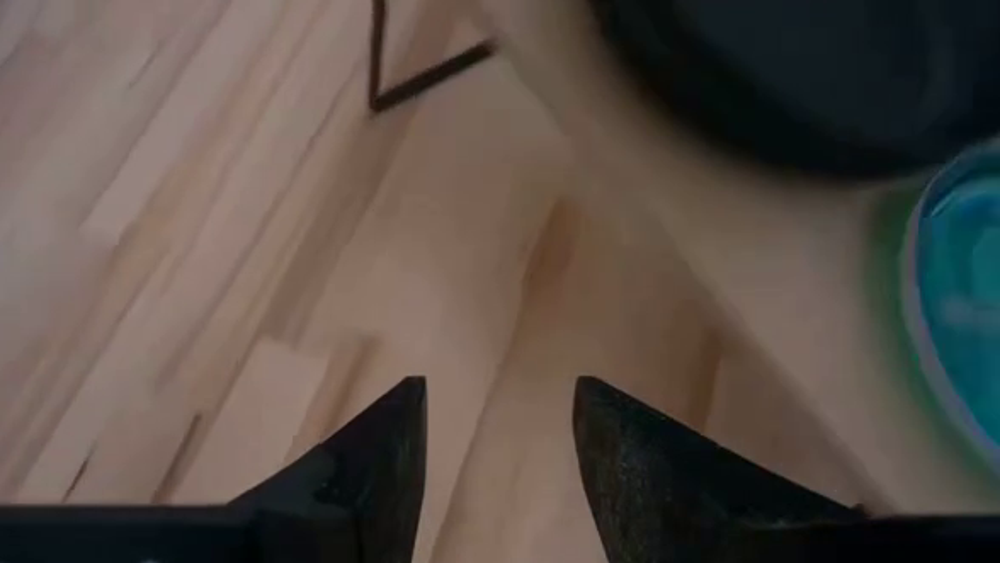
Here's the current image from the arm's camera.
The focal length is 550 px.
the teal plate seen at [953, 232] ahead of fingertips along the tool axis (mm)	128
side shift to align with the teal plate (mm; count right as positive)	+194
